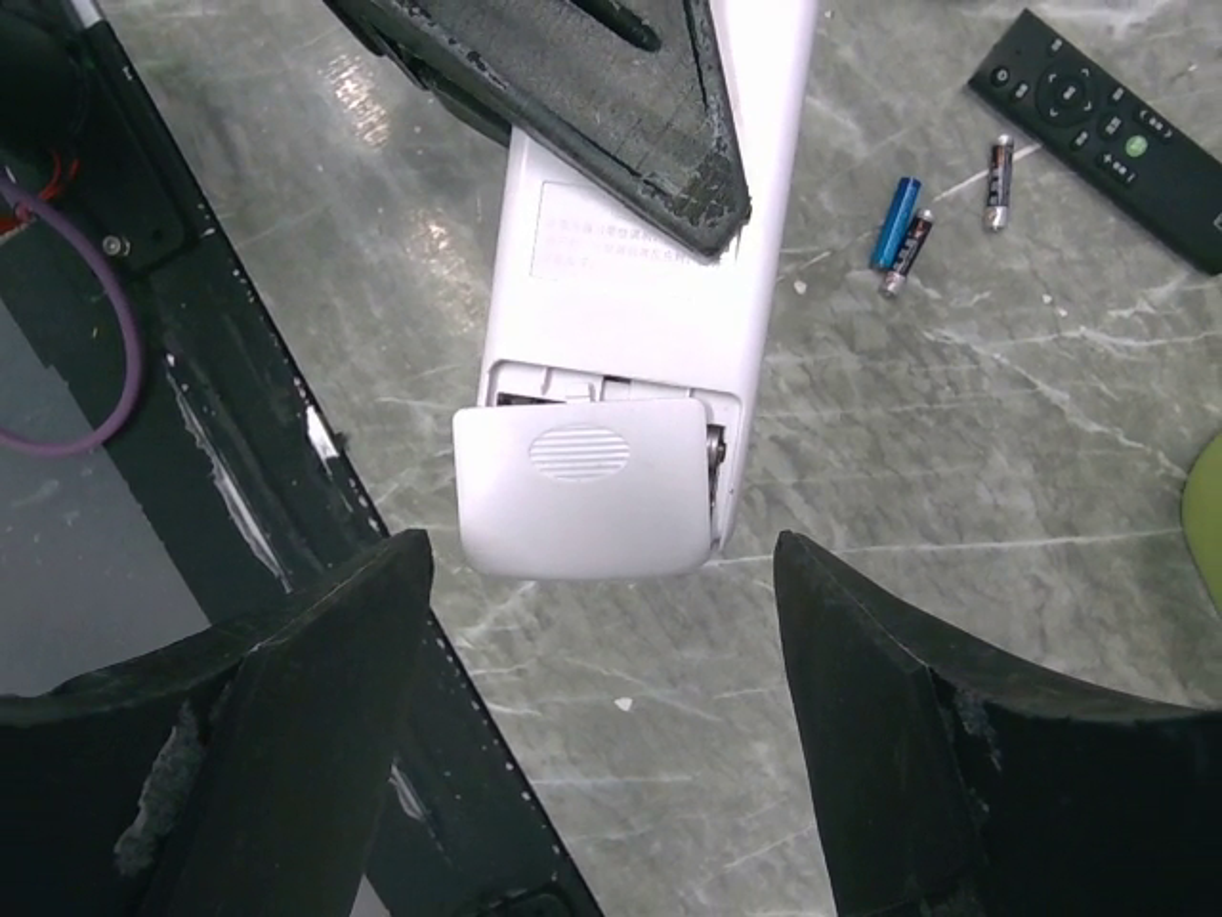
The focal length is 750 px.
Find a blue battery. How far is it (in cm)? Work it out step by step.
Pixel: (909, 190)
Endpoints: (880, 268), (913, 178)
Size in pixels = √((913 − 880)² + (268 − 178)²) = 96 px
Actual size ≈ 4.4 cm
Distance = focal length × actual size ÷ size in pixels = 750 × 4.4 ÷ 96 = 34.4 cm
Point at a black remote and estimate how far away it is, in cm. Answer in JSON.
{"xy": [1033, 77], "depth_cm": 34.1}
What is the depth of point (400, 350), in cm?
39.7
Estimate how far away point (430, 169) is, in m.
0.380
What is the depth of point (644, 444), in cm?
14.2
